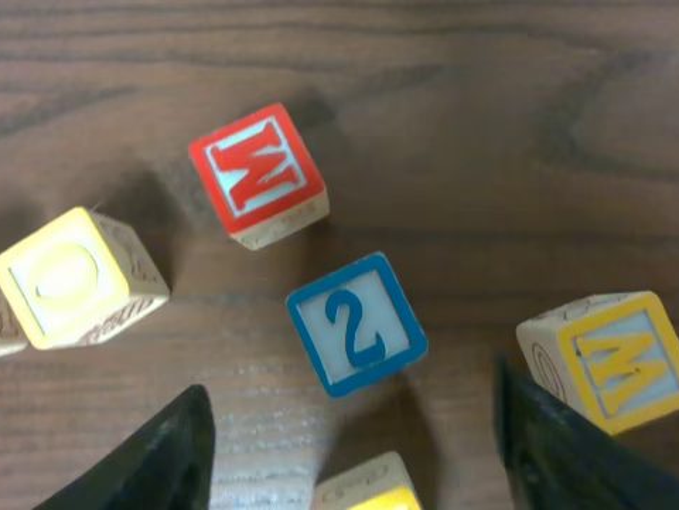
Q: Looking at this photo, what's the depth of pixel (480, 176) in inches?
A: 6.2 inches
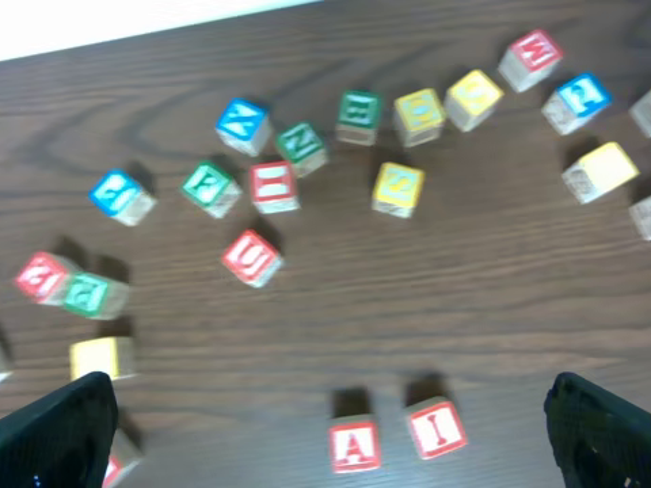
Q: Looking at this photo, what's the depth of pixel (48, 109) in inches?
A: 15.6 inches
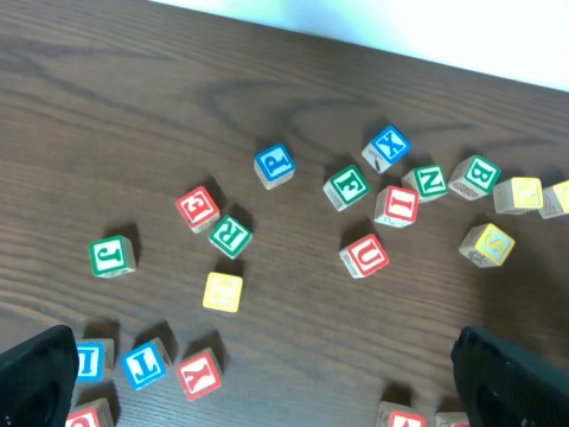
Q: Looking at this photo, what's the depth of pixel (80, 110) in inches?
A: 15.0 inches
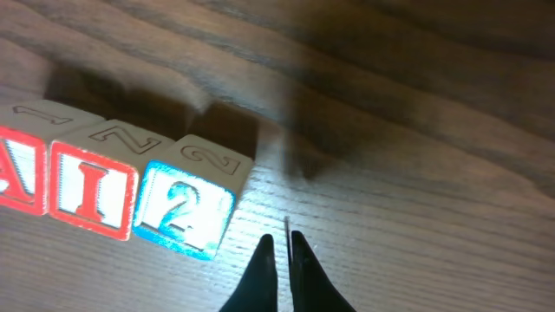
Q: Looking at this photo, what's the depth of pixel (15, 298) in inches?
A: 6.1 inches
